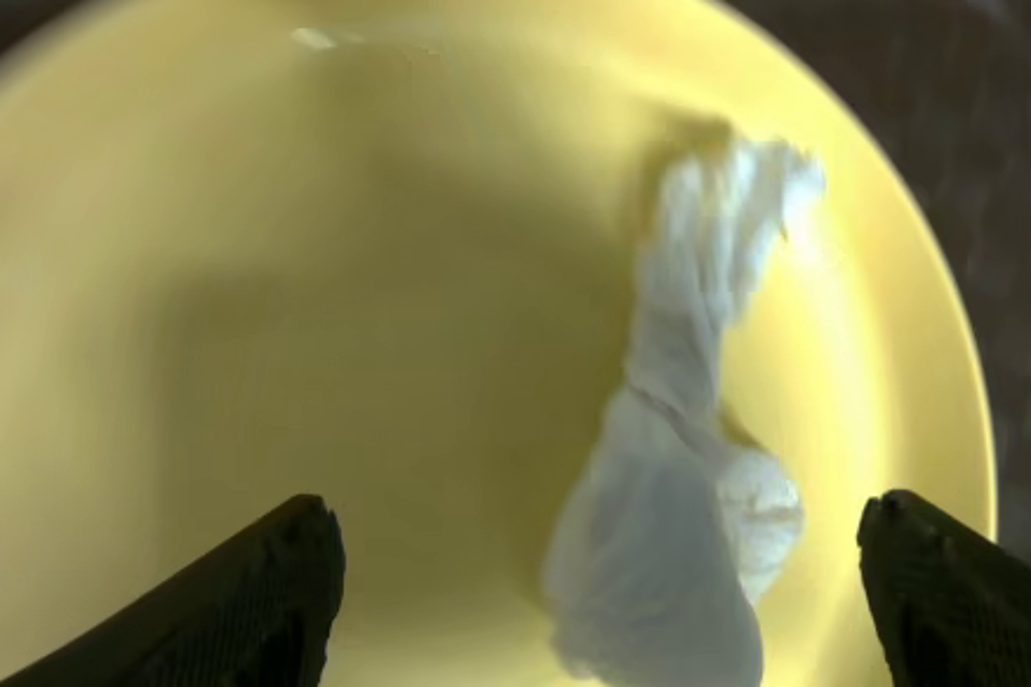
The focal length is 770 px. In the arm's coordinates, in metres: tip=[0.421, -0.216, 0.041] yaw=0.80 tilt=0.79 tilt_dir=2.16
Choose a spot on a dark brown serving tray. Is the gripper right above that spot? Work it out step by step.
Dark brown serving tray: at (945, 12)
Where the gripper would land: (536, 525)
Gap right in the image ≈ 0.099 m
Gap up in the image ≈ 0.124 m
Image right, in the arm's axes = (cos(yaw), sin(yaw)) = (cos(0.80), sin(0.80)) = (0.697, 0.717)
Image up, in the arm's axes = (-sin(yaw), cos(yaw)) = (-0.717, 0.697)
Move = gap right * image right + gap up * image up = 0.099 * (0.697, 0.717) + 0.124 * (-0.717, 0.697) = (-0.020, 0.157) m
New position = tip + move = (0.421, -0.216) + (-0.020, 0.157) = (0.401, -0.059) m
Distance to move = sqrt((-0.020)^2 + 0.157^2) = 0.158 m
Lined up (within 0.02 m)? 0.158 >= 0.02, so no
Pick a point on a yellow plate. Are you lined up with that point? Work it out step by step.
Yellow plate: at (238, 264)
Where the gripper would land: (536, 525)
Gap right in the image ≈ -0.057 m
Gap up in the image ≈ 0.045 m
Image right, in the arm's axes = (cos(yaw), sin(yaw)) = (cos(0.80), sin(0.80)) = (0.697, 0.717)
Image up, in the arm's axes = (-sin(yaw), cos(yaw)) = (-0.717, 0.697)
Move = gap right * image right + gap up * image up = -0.057 * (0.697, 0.717) + 0.045 * (-0.717, 0.697) = (-0.072, -0.010) m
New position = tip + move = (0.421, -0.216) + (-0.072, -0.010) = (0.349, -0.226) m
Distance to move = sqrt((-0.072)^2 + (-0.010)^2) = 0.073 m
Lined up (within 0.02 m)? 0.073 >= 0.02, so no
